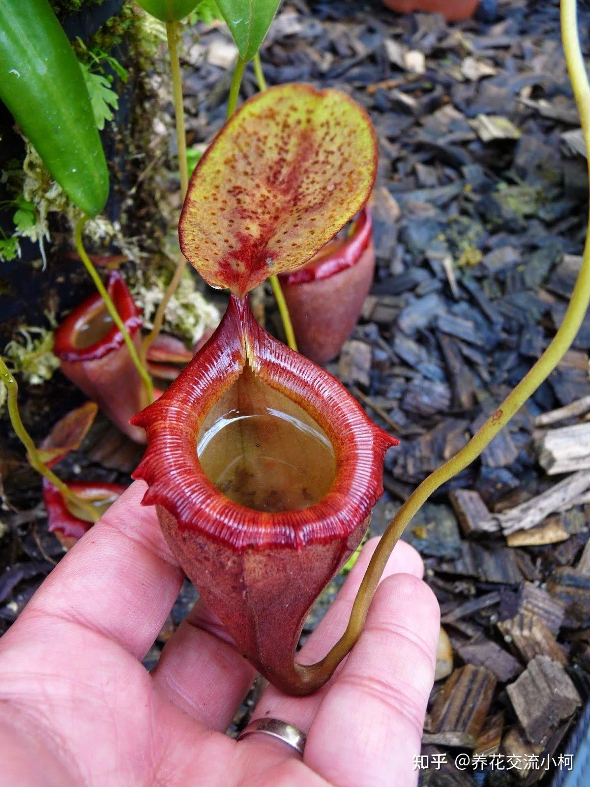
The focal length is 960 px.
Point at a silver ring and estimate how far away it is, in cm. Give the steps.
Location: (277, 733)
Edge pixels: (248, 725), (306, 740)
Apparent span = √((306 − 248)² + (740 − 725)²) = 60 px
Physical span ≈ 1.8 cm
Depth = focal length × physical span / apparent span = 960 × 1.8 / 60 = 28.8 cm
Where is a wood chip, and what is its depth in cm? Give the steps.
Location: (543, 698)
Edge pixels: (536, 743), (549, 658)
Apparent span = √((549 − 536)² + (743 − 658)²) = 86 px
Physical span ≈ 2.9 cm
Depth = focal length × physical span / apparent span = 960 × 2.9 / 86 = 32.4 cm
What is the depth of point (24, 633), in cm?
27.3
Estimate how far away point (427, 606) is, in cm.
30.2
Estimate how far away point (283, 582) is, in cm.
25.4
